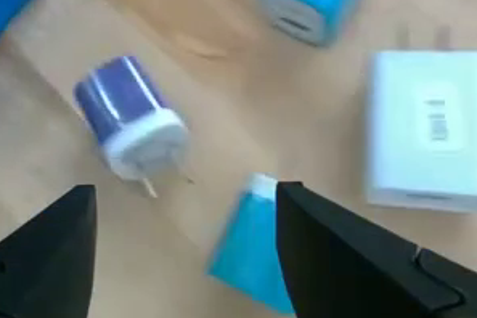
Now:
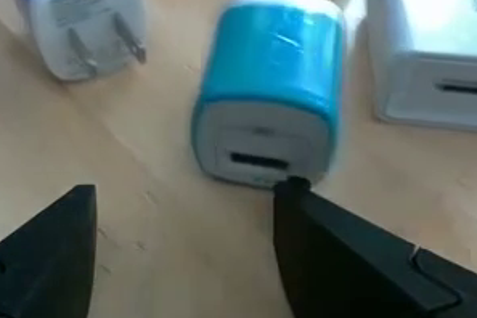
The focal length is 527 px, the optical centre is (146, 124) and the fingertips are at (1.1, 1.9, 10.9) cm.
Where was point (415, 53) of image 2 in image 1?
[381, 188]
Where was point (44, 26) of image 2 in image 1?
[118, 166]
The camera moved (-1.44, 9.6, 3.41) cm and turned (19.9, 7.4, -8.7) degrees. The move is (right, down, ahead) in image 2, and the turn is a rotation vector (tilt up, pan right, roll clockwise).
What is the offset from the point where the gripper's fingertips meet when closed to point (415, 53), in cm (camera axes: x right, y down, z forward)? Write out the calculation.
Same point in image 1: (381, 188)
Lens distortion: small
With the camera's turn undone = (381, 188) rotated by (-19.9, -7.4, 8.7) degrees = (298, 416)
Parallax in y = 416 - 53 = 363 px
Pixels from centre = 416 - 124 = 292 px
Depth = (focal length * move down - pixels from centre * move ahead) / parallax = (527 * 9.6 - 292 * 3.41) / 363 = (5059.2 - 995.72) / 363 = 4063.48 / 363 = 11.2 cm
Right of the camera = (x - centre x) * depth / focal length = (415 - 146) * 11.2 / 527 = 5.7 cm
Down from the camera = (y - centre y) * depth / focal length = (53 - 124) * 11.2 / 527 = -1.5 cm
From the fingertips = (right, down, depth) - fingertips = (5.7, -1.5, 11.2) - (1.1, 1.9, 10.9) = (4.6, -3.4, 0.3) cm
Would closing now pinch that exact spot? no
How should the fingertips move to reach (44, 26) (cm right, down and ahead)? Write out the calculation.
Same point in image 1: (118, 166)
Lens distortion: small
With the camera's turn undone = (118, 166) rotated by (-19.9, -7.4, 8.7) degrees = (21, 355)
Parallax in y = 355 - 26 = 329 px
Pixels from centre = 355 - 124 = 231 px
Depth = (focal length * move down - pixels from centre * move ahead) / parallax = (527 * 9.6 - 231 * 3.41) / 329 = (5059.2 - 787.71) / 329 = 4271.49 / 329 = 13.0 cm
Right of the camera = (x - centre x) * depth / focal length = (44 - 146) * 13.0 / 527 = -2.5 cm
Down from the camera = (y - centre y) * depth / focal length = (26 - 124) * 13.0 / 527 = -2.4 cm
From the fingertips = (right, down, depth) - fingertips = (-2.5, -2.4, 13.0) - (1.1, 1.9, 10.9) = (-3.6, -4.3, 2.1) cm
Would closing now pinch that exact spot? no
